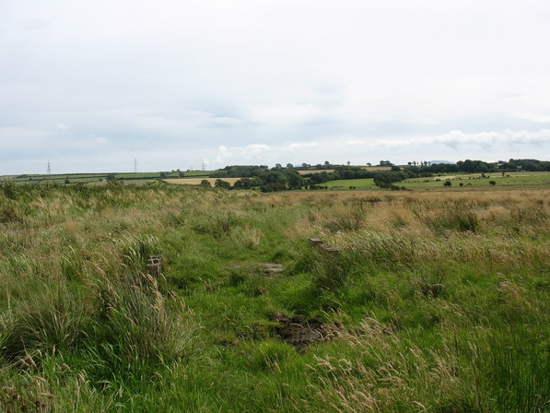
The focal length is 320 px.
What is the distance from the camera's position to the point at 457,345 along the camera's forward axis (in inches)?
120

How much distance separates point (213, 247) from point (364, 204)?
13.0 m

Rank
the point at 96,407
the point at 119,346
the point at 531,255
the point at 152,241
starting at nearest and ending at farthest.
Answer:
the point at 96,407
the point at 119,346
the point at 531,255
the point at 152,241

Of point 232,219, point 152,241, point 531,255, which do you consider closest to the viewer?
point 531,255

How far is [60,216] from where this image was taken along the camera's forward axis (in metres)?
14.5

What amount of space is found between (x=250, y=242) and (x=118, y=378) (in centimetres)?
767

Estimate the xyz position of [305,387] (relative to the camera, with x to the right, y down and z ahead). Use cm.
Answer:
(26, 155, 277)

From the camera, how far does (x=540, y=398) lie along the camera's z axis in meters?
2.28

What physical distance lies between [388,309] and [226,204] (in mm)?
18837

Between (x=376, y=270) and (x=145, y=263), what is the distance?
514 cm

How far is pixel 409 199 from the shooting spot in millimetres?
26624

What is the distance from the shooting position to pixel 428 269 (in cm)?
608

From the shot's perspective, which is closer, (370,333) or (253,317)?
(370,333)

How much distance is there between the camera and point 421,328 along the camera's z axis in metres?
4.07

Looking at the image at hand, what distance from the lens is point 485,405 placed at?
2.30 m

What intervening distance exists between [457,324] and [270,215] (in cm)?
1507

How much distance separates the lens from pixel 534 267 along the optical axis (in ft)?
20.3

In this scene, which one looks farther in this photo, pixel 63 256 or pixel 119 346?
pixel 63 256

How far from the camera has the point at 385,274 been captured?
642cm

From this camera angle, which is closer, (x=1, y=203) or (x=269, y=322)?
(x=269, y=322)

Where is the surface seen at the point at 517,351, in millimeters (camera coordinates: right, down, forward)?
(2366, 1419, 3147)

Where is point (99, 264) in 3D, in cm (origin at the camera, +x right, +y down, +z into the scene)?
(-354, 117, 656)

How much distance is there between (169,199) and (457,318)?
71.5 feet
